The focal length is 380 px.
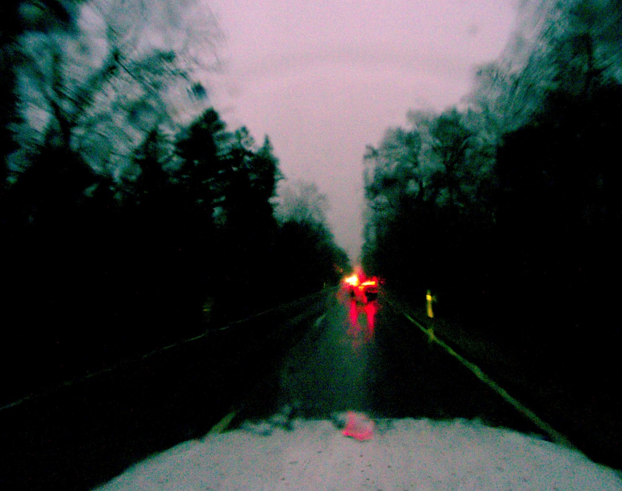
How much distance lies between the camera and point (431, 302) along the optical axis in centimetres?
1386

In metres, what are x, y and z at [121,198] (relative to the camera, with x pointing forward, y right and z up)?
(29.14, -12.99, 3.15)

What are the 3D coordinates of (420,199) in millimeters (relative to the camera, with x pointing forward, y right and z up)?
(38559, 11496, 4651)

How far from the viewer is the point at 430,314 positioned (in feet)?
45.2

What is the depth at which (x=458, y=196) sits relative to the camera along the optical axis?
31.8 meters

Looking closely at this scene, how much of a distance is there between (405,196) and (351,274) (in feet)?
53.8

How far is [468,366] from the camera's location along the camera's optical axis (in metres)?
6.18

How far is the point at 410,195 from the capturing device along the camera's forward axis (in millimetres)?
40359

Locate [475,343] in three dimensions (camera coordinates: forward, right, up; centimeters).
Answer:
(841, 388, -227)

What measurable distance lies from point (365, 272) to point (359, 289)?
1.30 m

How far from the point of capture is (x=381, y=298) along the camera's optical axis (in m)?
27.3

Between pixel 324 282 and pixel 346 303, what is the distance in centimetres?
3632

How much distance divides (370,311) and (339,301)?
93.3 inches

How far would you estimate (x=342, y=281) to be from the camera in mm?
27381

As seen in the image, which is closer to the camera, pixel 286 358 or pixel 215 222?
pixel 286 358

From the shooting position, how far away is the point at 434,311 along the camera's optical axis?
1381 centimetres

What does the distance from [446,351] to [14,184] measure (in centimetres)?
1834

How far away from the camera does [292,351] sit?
7814mm

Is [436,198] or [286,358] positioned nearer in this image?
[286,358]

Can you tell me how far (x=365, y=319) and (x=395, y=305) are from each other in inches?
288
